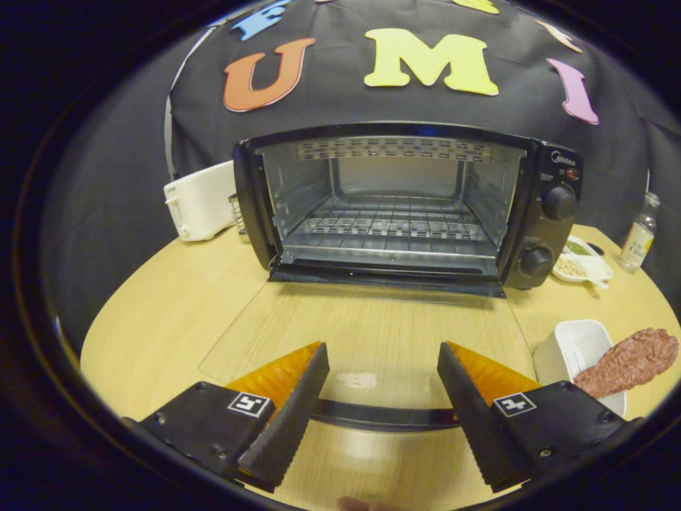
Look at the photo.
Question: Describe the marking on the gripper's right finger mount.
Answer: A black and white square marker

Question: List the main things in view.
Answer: Toaster oven, white toaster, glass bottle, white dishes, white container, brown lumpy item, colorful letters, gripper fingers, table

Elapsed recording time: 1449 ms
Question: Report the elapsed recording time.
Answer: 1449 ms

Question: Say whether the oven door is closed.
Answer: No, it's open

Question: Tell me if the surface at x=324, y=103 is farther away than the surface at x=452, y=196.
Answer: yep

